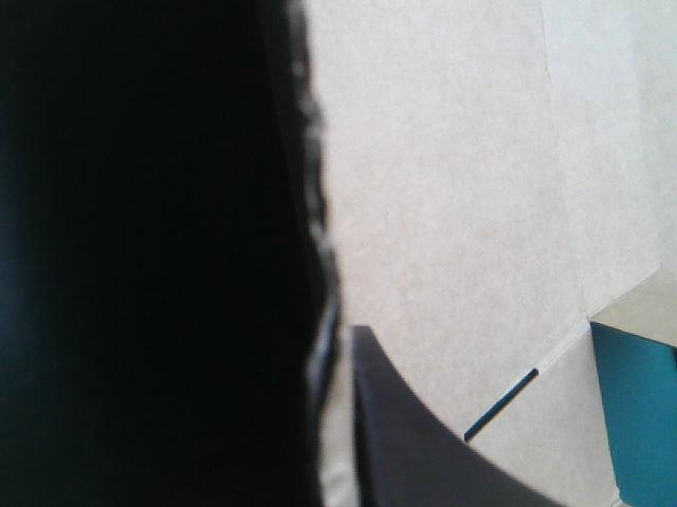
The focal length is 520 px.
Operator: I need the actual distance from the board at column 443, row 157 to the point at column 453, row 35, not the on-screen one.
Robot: ~4.9 centimetres
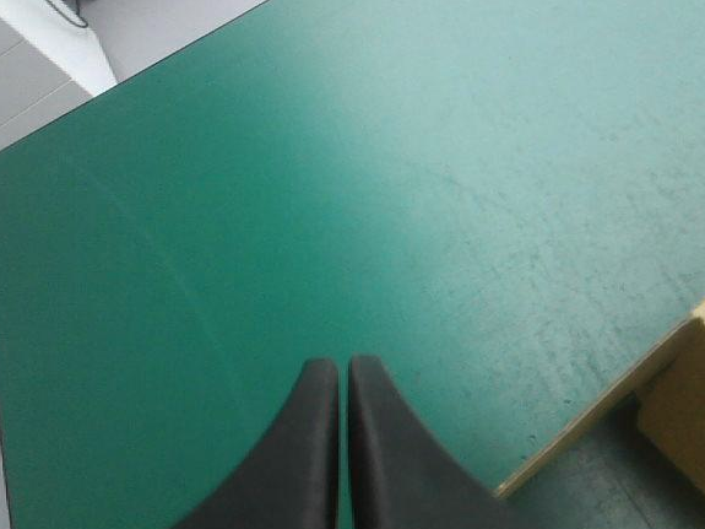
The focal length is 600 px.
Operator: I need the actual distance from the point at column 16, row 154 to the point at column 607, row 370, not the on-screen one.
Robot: ~50.3 centimetres
